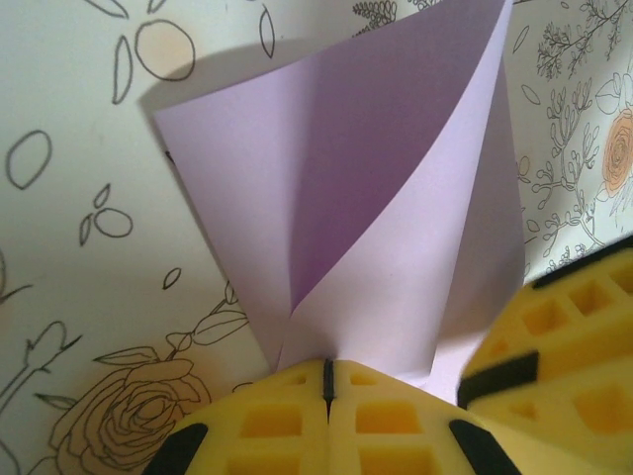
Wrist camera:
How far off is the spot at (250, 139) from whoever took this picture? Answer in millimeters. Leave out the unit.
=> 70
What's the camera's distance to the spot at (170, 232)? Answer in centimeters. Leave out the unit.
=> 6.7
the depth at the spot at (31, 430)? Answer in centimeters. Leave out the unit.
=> 6.0
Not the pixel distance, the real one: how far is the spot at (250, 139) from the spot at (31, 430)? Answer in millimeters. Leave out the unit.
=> 59
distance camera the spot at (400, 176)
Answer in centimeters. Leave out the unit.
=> 8.5
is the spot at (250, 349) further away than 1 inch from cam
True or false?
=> True
